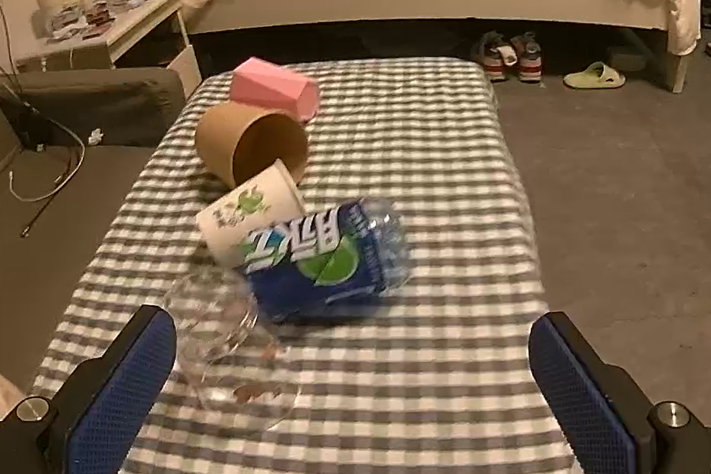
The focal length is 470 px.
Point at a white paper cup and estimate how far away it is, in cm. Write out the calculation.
Pixel: (267, 201)
Endpoints: (207, 246), (295, 186)
Span in the image = sqrt((295 - 207)^2 + (246 - 186)^2) = 107 px
Actual span ≈ 8.3 cm
Depth = focal length * actual span / span in the image = 470 * 8.3 / 107 = 36.5 cm
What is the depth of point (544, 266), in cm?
97.1
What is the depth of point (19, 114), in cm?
95.2
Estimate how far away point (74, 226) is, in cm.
75.6
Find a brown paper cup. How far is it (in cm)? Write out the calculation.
Pixel: (279, 135)
Endpoints: (196, 148), (306, 136)
Span in the image = sqrt((306 - 196)^2 + (148 - 136)^2) = 111 px
Actual span ≈ 10.8 cm
Depth = focal length * actual span / span in the image = 470 * 10.8 / 111 = 45.7 cm
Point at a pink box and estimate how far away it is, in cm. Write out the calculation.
Pixel: (258, 83)
Endpoints: (232, 76), (318, 100)
Span in the image = sqrt((318 - 232)^2 + (100 - 76)^2) = 89 px
Actual span ≈ 10.7 cm
Depth = focal length * actual span / span in the image = 470 * 10.7 / 89 = 56.5 cm
